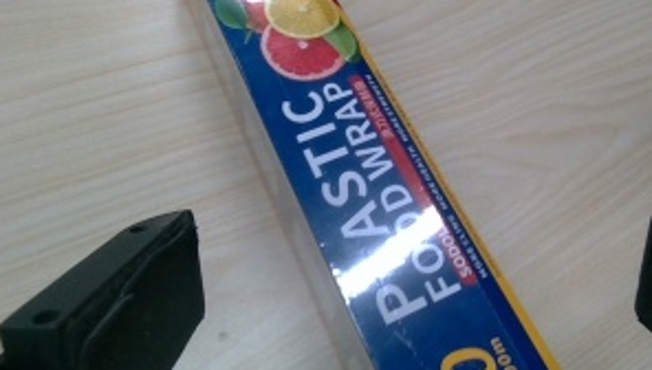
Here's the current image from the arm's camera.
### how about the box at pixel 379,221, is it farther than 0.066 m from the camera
yes

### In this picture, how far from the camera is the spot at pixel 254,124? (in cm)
~18.1 cm

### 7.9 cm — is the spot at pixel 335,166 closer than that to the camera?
no

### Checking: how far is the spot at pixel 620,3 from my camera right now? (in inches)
~11.8 in

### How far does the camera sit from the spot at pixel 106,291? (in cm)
~6.9 cm

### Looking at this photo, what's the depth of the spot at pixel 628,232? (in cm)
~21.7 cm

